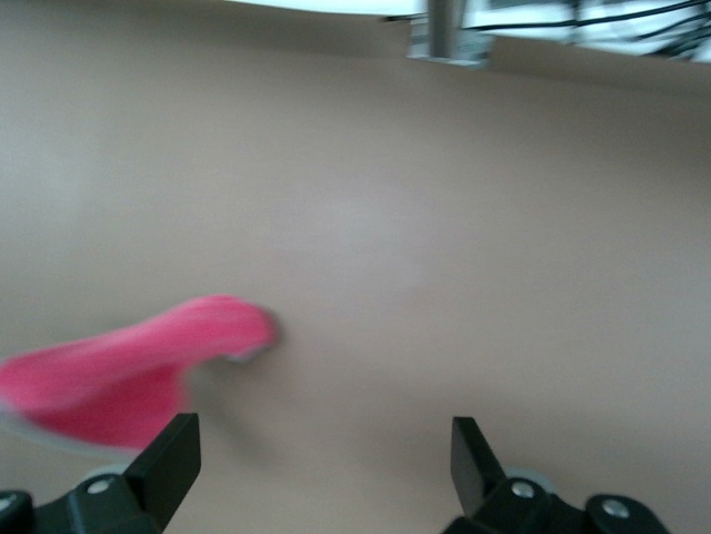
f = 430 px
From the wrist camera view, is the pink cloth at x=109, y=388 on the gripper's left side? Answer yes or no. yes
Along the approach vector, what's the offset from the TCP to the pink cloth? 0.236 m
